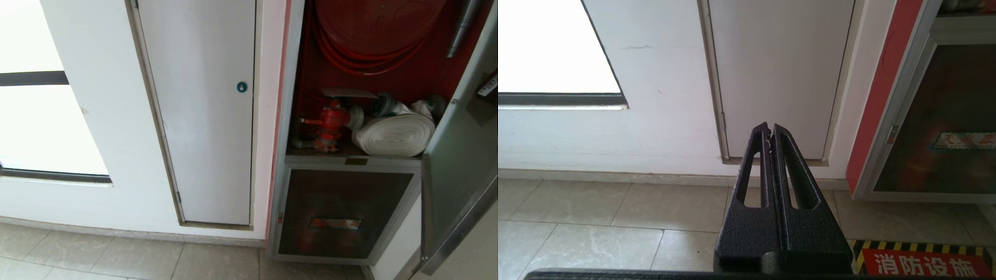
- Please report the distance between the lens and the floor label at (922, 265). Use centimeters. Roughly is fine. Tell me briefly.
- Depth: 112 cm.
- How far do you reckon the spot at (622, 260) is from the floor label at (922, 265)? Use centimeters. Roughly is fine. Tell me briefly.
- That's roughly 139 cm.
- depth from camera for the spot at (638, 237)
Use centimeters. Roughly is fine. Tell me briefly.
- Looks like 132 cm.
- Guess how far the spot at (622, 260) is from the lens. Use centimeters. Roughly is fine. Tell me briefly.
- Around 123 cm.
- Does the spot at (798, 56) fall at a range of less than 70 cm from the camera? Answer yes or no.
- No
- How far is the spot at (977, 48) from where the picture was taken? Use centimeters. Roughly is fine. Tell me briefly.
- Depth: 72 cm.
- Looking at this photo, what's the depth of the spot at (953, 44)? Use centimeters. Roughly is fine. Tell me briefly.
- That's 71 cm.
